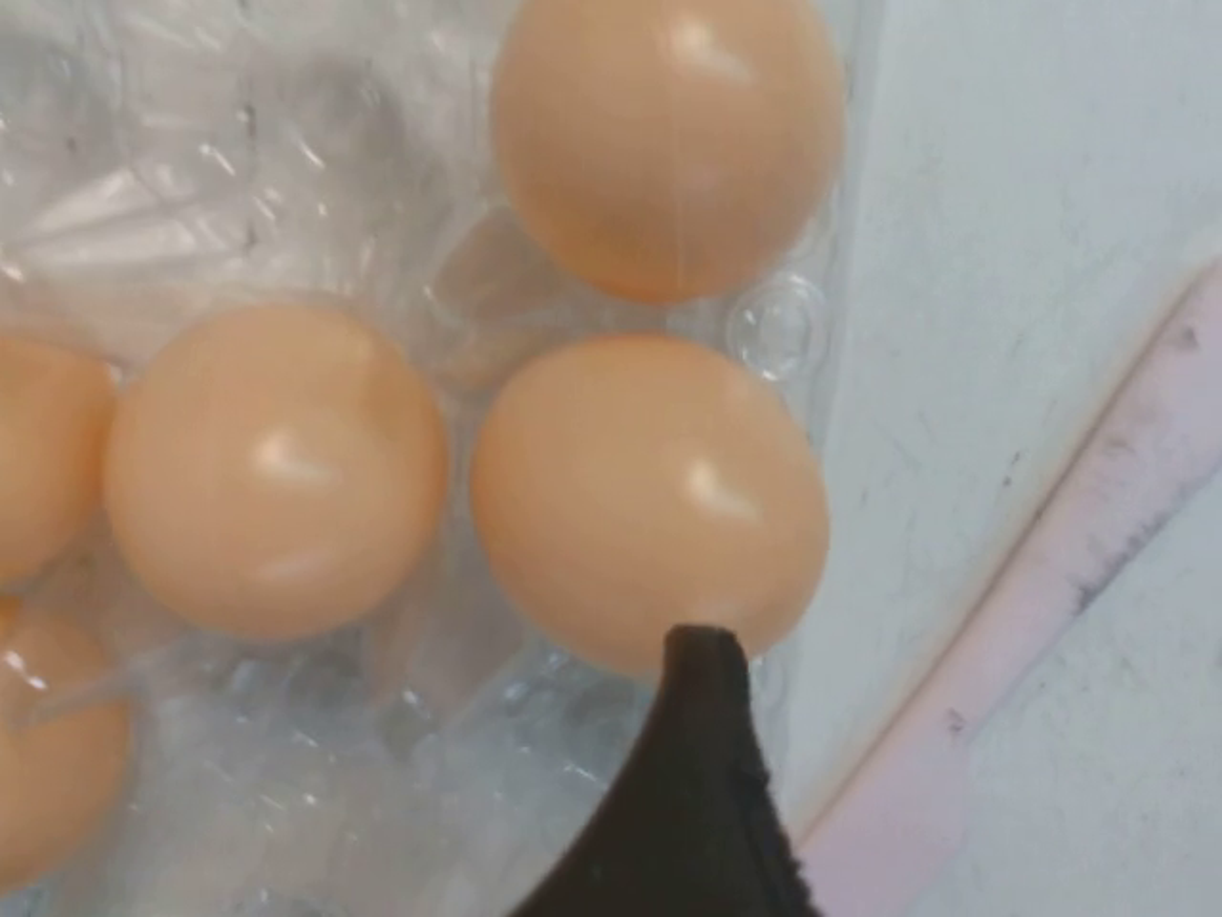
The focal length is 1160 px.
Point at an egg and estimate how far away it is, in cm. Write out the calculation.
Position in the image: (650, 501)
Opposite edges: (482, 538), (818, 464)
Span in the image = sqrt((818 - 482)^2 + (538 - 464)^2) = 344 px
True span: about 4.5 cm
Distance from the camera = focal length * true span / span in the image = 1160 * 4.5 / 344 = 15.2 cm
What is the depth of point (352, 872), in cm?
21.2
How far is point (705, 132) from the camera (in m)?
0.125
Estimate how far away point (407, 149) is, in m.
0.177
